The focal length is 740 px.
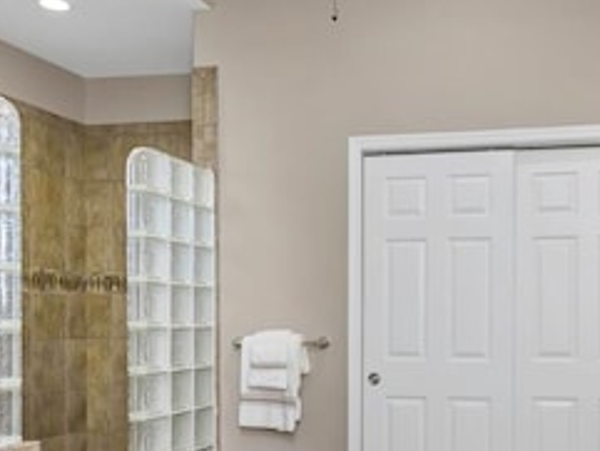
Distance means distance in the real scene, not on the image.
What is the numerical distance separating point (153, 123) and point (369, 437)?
262 centimetres

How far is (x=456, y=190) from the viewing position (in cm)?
354

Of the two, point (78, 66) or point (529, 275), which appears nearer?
point (529, 275)

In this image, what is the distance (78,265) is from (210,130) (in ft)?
5.17

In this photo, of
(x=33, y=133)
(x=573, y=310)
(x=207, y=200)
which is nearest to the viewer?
(x=573, y=310)

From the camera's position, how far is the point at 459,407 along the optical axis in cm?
342

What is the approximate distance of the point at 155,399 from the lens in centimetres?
350

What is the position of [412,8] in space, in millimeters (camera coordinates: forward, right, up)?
(3708, 571, 1050)

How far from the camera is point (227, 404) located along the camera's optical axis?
384 cm

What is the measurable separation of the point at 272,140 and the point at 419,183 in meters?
0.80

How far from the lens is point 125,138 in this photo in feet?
17.0

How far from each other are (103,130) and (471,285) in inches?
112

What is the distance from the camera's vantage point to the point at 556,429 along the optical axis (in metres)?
3.24

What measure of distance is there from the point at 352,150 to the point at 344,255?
52 cm

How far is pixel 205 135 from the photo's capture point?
4.07 m

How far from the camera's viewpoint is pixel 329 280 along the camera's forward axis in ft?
12.3

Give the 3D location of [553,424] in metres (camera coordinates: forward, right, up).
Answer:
(3.25, 1.19, -0.94)

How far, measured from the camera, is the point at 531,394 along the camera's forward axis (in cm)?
330

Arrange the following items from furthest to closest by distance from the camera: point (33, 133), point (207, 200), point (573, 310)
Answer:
point (33, 133), point (207, 200), point (573, 310)

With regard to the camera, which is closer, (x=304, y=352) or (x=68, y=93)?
(x=304, y=352)

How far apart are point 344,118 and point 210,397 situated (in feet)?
5.12

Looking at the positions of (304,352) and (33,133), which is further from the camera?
(33,133)

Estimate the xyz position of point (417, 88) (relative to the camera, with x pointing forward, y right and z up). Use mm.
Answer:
(3663, 591, 664)
